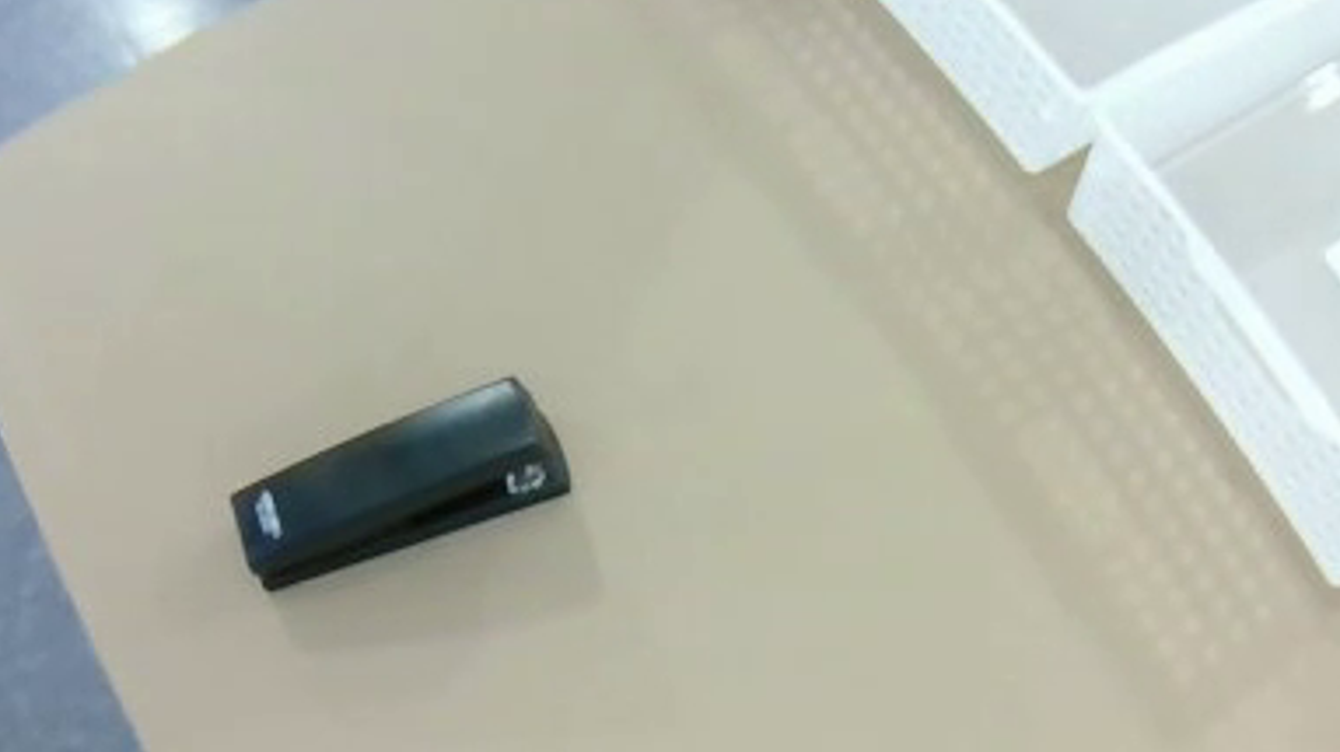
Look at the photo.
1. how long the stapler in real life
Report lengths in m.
0.115 m
